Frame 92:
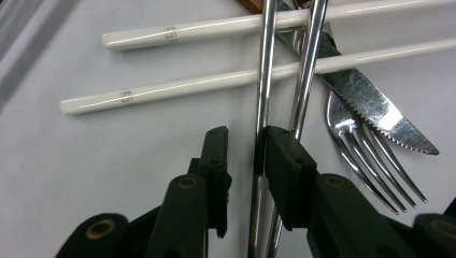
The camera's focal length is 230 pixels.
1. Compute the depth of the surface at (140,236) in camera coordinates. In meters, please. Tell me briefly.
About 0.062 metres from the camera.
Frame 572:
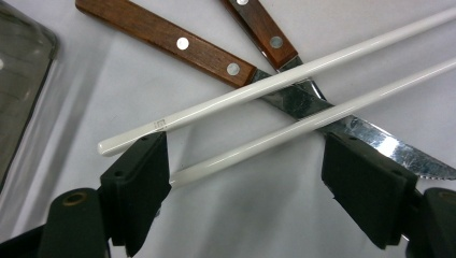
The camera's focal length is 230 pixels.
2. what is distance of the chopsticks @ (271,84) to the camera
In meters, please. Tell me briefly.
Estimated at 0.107 metres.
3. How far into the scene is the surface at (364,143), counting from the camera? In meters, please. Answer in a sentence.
It's about 0.080 metres away.
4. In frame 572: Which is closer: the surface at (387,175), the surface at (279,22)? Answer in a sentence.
The surface at (387,175) is closer.
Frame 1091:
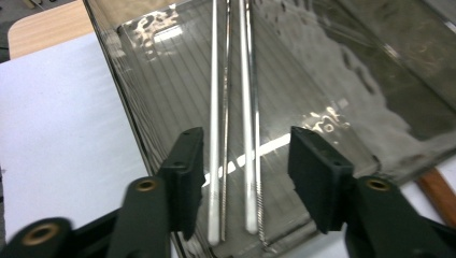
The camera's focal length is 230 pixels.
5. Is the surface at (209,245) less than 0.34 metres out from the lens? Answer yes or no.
Yes.
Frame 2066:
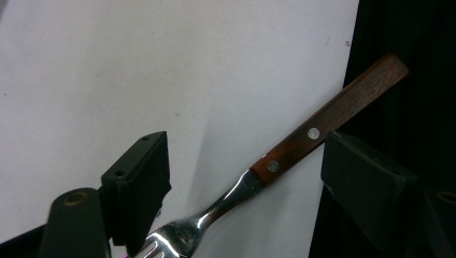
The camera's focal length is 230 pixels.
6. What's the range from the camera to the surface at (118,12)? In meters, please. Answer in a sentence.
The depth is 0.146 metres.
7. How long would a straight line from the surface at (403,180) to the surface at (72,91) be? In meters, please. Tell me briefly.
Straight line: 0.166 metres.
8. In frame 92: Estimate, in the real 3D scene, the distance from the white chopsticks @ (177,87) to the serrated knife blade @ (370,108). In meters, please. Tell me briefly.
Estimated: 0.092 metres.
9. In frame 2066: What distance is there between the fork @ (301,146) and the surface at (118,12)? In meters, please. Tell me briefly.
Approximately 0.138 metres.
